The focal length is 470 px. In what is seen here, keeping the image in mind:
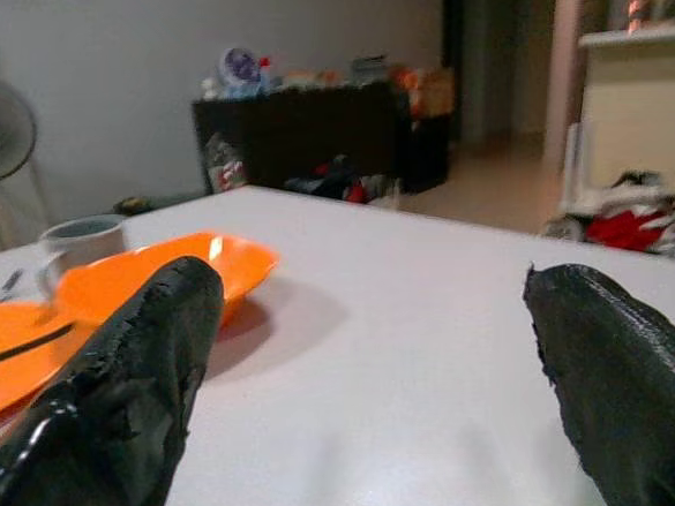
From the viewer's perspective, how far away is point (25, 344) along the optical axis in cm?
44.8

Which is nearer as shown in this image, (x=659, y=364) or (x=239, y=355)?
(x=659, y=364)

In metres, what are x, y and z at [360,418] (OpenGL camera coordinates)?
(0.016, -0.116, -0.328)

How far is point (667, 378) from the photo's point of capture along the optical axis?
6.4 cm

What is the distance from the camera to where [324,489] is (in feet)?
0.90

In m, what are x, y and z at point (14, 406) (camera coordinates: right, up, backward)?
(-0.247, -0.117, -0.362)

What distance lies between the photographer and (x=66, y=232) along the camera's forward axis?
0.54 metres

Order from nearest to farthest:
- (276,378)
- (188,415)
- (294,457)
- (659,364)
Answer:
(659,364), (188,415), (294,457), (276,378)

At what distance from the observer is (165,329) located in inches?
2.90

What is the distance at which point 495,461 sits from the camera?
0.28 m

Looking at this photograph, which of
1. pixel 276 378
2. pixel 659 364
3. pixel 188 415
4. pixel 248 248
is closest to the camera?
pixel 659 364

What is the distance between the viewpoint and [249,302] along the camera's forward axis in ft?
1.66

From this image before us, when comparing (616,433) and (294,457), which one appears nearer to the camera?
(616,433)

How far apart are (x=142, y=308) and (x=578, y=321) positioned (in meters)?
0.07

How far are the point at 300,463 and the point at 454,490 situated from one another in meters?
0.09

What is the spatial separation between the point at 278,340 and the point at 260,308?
6.9 centimetres

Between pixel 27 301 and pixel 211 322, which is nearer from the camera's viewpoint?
pixel 211 322

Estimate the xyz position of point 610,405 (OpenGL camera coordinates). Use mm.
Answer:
(43, -24, -73)

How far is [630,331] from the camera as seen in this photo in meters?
0.07

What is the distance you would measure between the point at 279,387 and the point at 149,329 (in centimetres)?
31.4

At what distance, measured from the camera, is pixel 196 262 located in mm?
96
